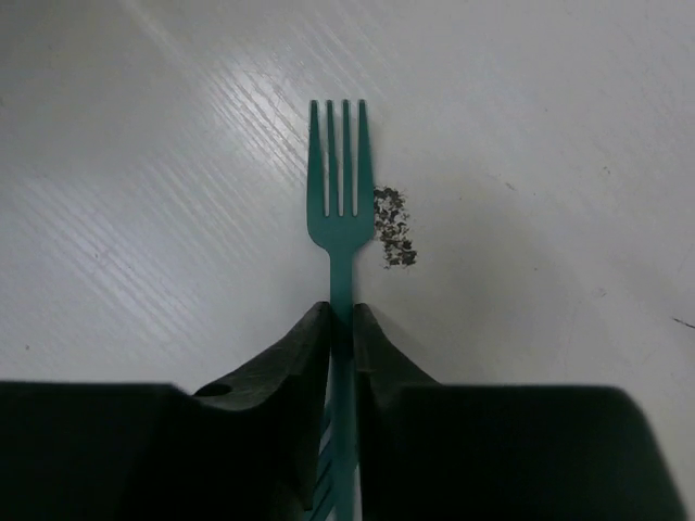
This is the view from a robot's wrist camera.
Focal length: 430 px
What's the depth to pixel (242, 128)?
14.1cm
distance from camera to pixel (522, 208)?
14.7cm
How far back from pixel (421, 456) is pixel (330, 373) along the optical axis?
12.1cm
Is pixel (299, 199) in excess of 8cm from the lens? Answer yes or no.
yes
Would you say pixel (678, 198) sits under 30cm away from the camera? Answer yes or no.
yes
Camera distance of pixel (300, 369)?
8.7cm
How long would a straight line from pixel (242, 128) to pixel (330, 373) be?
8.9cm
